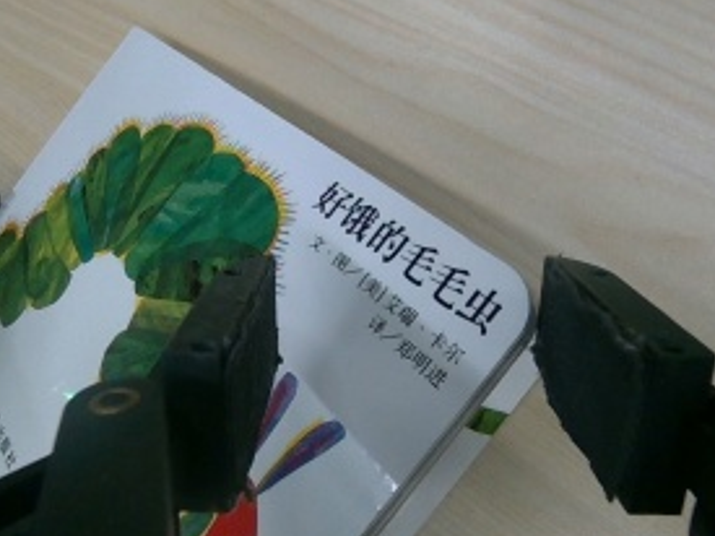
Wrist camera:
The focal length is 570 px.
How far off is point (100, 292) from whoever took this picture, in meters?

Roughly 0.184 m

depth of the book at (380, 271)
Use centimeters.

Roughly 13.5 cm

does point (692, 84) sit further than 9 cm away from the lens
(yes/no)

Yes

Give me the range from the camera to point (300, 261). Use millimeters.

Roughly 154 mm

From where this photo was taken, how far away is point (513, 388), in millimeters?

Roughly 184 mm

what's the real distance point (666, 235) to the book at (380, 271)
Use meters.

Roughly 0.106 m

